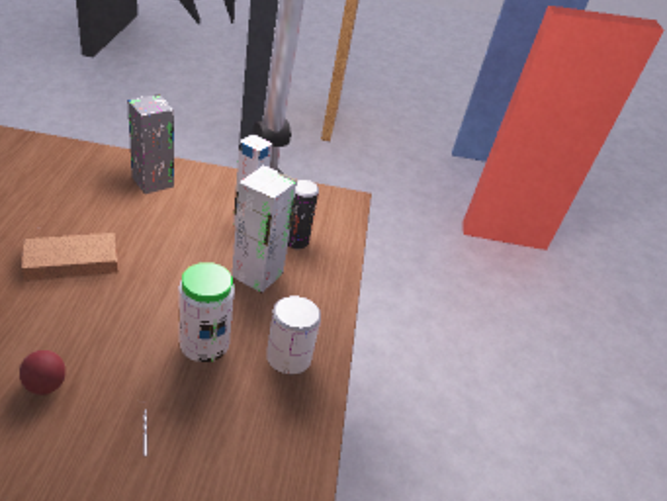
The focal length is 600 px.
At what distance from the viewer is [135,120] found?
46.98 inches

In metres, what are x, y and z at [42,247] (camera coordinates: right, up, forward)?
(-0.535, 0.007, 1.048)

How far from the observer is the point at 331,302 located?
1116 millimetres

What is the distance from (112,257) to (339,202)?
0.529 m

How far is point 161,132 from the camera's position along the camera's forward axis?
1.211 m

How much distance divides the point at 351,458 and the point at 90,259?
3.393 feet

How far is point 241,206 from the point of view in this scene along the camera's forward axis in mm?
1018

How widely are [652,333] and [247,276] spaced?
73.41 inches

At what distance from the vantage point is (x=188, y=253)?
115.2cm

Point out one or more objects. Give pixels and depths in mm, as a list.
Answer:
- jar (206, 312): 875 mm
- box (151, 143): 1212 mm
- can (302, 214): 1159 mm

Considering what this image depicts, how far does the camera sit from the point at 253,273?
1086 millimetres

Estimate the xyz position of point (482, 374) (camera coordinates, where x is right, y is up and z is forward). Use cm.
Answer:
(48.5, -41.4, 209.7)

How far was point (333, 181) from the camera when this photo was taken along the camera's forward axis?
2.880m

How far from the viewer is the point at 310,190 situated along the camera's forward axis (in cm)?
114.4

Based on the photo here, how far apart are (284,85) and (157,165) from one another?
1.028 ft
